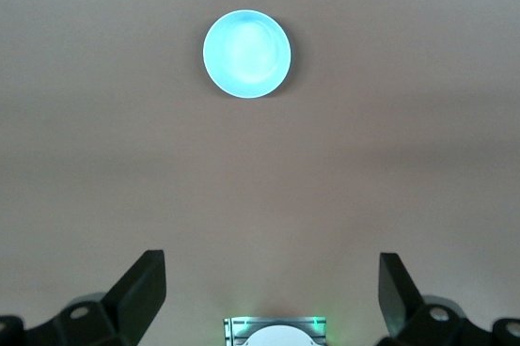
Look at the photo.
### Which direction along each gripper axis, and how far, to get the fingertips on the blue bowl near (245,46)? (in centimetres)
left 6.5 cm, then up 13.6 cm, then forward 39.3 cm

